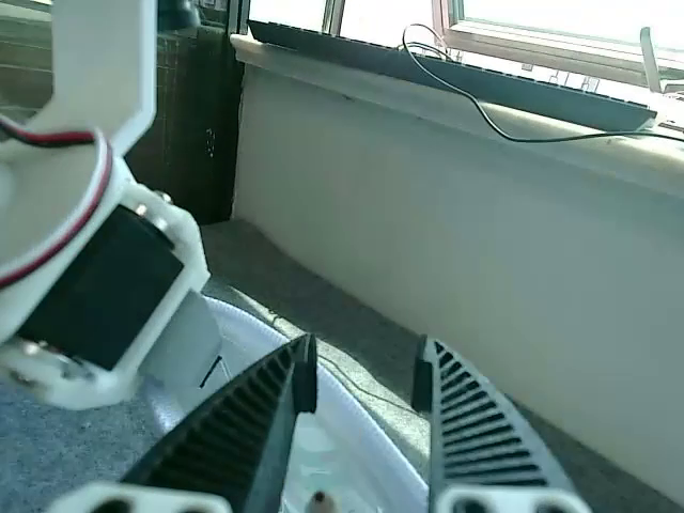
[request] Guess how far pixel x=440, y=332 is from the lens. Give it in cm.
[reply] 55.1 cm.
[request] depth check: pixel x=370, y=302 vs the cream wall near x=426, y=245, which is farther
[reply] Pixel x=370, y=302.
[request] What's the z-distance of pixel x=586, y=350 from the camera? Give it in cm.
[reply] 43.8 cm.
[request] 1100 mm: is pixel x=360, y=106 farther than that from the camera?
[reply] No.
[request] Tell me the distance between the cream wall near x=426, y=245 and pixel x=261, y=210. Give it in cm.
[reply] 31.4 cm.
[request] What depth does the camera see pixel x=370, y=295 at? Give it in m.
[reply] 0.617 m.
